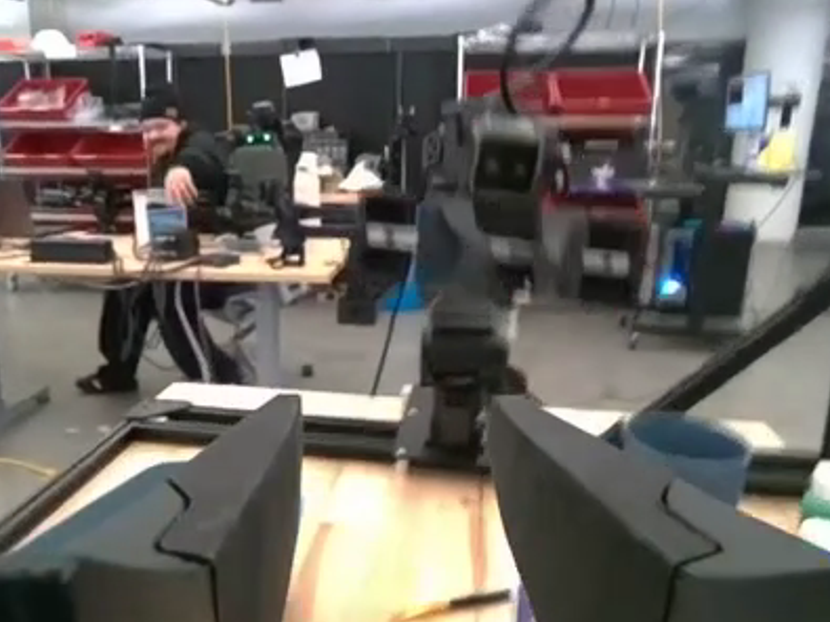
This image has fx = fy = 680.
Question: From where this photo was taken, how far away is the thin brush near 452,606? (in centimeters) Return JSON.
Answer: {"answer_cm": 50.0}

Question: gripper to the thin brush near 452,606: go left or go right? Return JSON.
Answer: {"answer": "right"}

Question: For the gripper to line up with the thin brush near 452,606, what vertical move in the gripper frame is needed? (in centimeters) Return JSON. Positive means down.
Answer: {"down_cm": 31.9}

